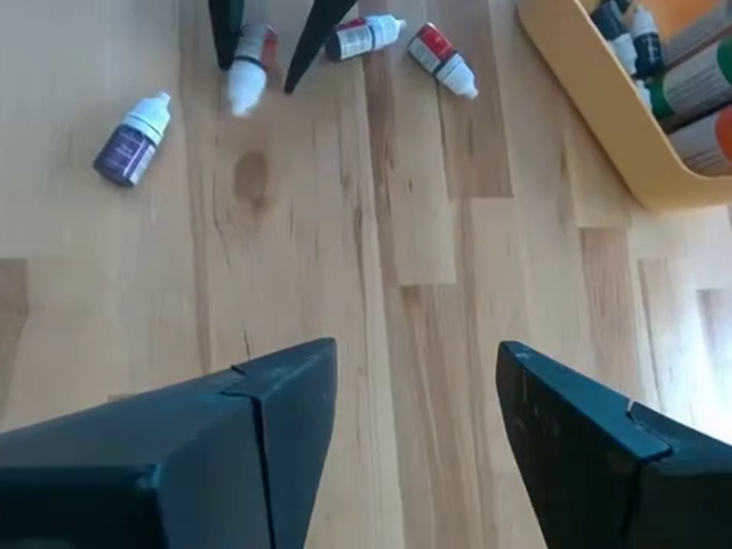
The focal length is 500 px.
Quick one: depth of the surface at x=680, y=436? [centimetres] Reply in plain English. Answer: The surface at x=680, y=436 has a depth from the camera of 6.2 centimetres.
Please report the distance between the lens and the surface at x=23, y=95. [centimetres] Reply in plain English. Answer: The distance between the lens and the surface at x=23, y=95 is 22.7 centimetres.
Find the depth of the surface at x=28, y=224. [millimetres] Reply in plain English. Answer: Along the camera's viewing axis, the surface at x=28, y=224 is 220 millimetres out.
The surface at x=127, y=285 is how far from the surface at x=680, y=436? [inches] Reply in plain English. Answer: A straight line from the surface at x=680, y=436 to the surface at x=127, y=285 would be 8.8 inches long.
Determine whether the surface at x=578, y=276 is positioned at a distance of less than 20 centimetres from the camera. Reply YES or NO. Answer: NO
